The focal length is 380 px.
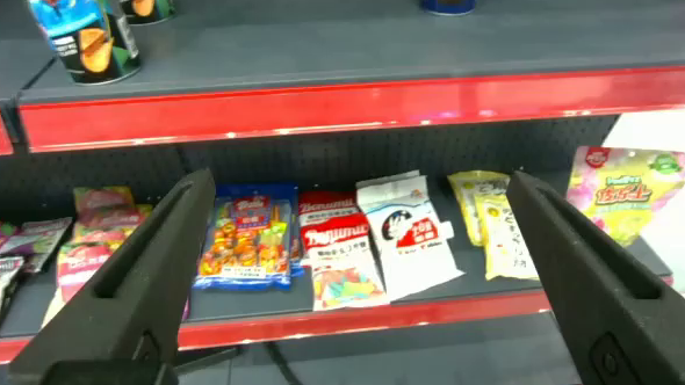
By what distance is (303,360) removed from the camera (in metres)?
0.962

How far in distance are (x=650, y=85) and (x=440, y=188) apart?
1.590ft

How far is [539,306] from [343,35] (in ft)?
1.892

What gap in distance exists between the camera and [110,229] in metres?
0.716

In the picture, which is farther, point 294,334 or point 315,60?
point 294,334

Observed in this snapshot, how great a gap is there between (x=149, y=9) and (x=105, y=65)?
0.141 meters

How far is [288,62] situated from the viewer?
36.5 centimetres

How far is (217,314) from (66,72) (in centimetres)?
41.4

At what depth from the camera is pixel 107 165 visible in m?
0.741

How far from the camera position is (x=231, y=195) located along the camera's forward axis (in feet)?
2.480

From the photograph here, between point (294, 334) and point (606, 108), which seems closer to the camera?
point (606, 108)

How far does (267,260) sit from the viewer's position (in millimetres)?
656

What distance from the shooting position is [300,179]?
808 millimetres

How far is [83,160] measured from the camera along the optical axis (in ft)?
2.398

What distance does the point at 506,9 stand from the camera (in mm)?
462

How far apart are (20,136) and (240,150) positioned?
1.394 ft

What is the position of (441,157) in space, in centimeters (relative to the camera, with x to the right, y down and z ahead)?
(21.0, -7.4, 81.2)

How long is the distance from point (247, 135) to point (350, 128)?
0.092 meters

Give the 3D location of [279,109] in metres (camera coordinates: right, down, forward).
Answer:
(-0.056, -0.073, 0.334)

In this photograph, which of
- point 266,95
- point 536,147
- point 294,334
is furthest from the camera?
point 536,147

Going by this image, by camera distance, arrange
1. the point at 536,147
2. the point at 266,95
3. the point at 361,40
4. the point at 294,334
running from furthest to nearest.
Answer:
the point at 536,147
the point at 294,334
the point at 361,40
the point at 266,95

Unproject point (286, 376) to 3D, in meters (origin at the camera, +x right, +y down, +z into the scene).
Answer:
(-0.141, 0.460, 0.935)

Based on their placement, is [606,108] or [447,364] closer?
[606,108]
